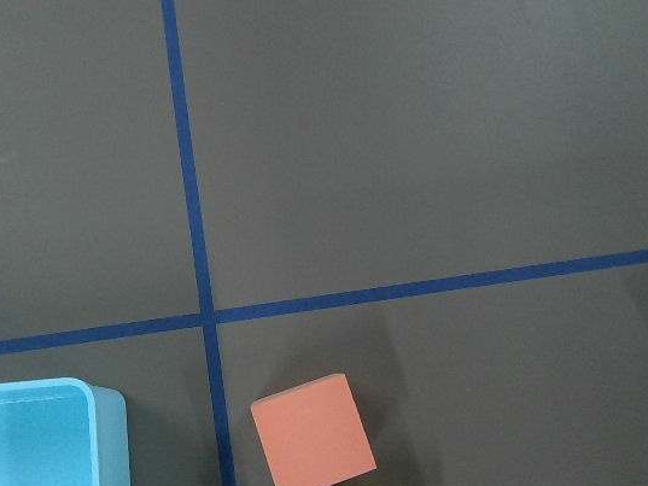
Prompt: Find the true width of the orange cube. (in centimetres) Leave out the unit.
Response: 6.2

Prompt: What's the distance from my viewpoint to the orange cube, in centimetres? Leave out the unit.
Response: 34.8

